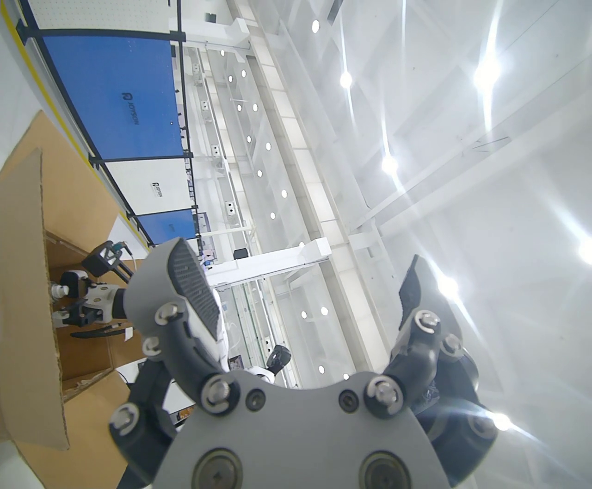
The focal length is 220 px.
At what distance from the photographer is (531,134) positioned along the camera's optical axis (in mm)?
2428

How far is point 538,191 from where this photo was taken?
2.506 metres

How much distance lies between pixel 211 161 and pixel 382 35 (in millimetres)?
5394

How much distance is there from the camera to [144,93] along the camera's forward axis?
1968 mm

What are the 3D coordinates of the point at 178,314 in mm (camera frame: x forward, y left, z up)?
(78, 45, -25)

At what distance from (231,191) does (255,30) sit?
4.613 m

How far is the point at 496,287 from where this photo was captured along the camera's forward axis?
312.4 centimetres

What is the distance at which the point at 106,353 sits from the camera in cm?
40.5

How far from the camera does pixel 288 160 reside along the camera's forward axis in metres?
5.917

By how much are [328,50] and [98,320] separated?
20.428ft

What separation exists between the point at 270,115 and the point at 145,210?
4394 mm

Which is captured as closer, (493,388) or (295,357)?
(493,388)

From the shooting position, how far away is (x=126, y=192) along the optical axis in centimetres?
303.2

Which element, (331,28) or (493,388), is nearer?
(493,388)

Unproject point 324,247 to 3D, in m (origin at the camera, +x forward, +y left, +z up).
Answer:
(5.007, -0.507, -0.070)

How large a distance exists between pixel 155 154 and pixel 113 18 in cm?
137.9

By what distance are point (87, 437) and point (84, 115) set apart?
9.643 ft

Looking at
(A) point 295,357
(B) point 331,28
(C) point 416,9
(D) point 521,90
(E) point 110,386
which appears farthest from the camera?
(A) point 295,357

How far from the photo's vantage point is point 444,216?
357.2 cm

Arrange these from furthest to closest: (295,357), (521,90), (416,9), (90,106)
1. (295,357)
2. (416,9)
3. (521,90)
4. (90,106)

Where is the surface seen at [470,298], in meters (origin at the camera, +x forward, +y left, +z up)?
(3.457, -2.696, -0.880)

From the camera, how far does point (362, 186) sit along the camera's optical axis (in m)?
4.790

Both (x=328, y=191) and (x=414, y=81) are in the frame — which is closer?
(x=414, y=81)
